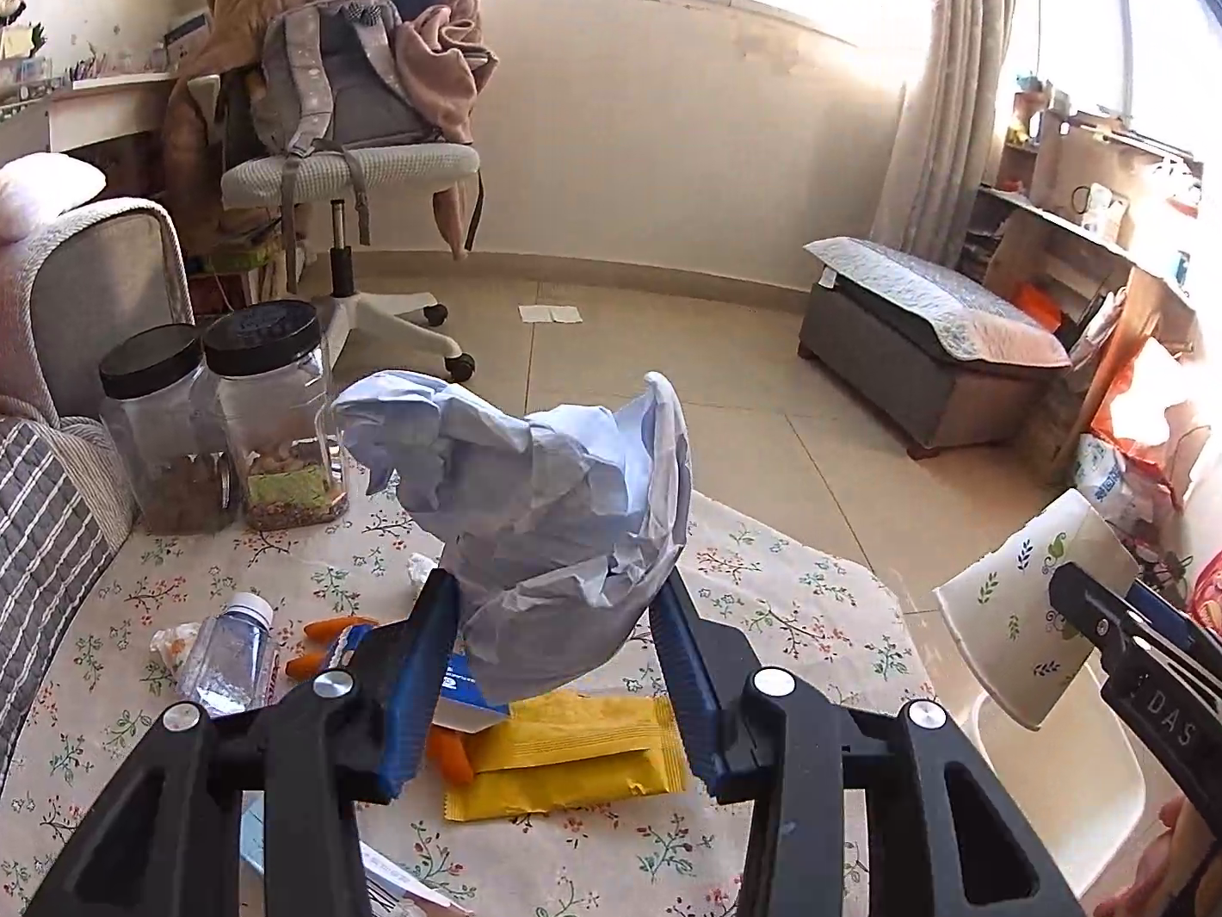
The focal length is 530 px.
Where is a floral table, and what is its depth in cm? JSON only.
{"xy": [780, 598], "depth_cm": 37.1}
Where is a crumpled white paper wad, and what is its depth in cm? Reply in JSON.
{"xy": [548, 512], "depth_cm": 10.0}
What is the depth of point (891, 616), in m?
0.35
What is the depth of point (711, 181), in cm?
152.4
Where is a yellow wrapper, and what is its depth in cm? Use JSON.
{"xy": [574, 753], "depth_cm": 24.8}
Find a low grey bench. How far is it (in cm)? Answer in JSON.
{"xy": [927, 349], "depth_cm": 94.5}
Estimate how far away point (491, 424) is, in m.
0.10
